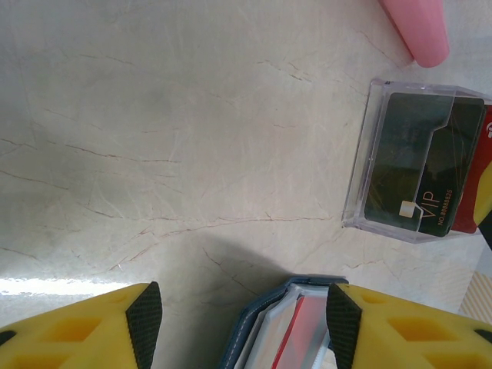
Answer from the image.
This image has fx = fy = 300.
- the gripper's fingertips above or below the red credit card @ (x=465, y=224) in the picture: below
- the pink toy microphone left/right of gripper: right
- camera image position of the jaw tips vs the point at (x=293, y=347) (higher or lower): higher
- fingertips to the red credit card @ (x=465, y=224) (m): 0.15
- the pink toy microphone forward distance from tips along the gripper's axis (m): 0.14
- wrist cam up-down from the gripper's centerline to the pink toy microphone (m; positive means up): 0.08
